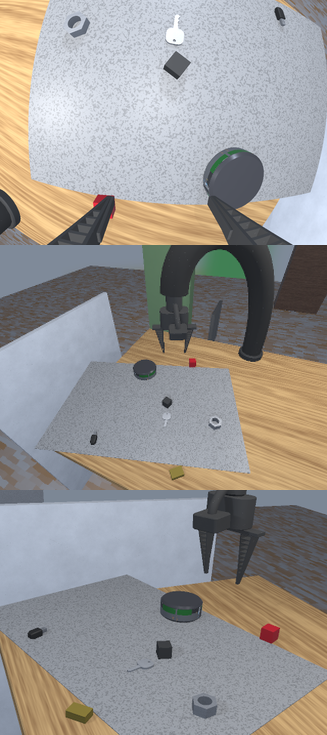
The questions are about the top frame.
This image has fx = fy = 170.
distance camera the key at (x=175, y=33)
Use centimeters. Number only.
20.5

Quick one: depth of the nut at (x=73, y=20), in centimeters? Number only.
18.8

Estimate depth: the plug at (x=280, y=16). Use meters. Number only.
0.206

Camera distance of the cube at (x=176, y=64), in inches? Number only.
7.5

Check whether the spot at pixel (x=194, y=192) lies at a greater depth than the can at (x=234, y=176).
yes

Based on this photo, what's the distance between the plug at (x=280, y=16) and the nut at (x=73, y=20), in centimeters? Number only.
33.4

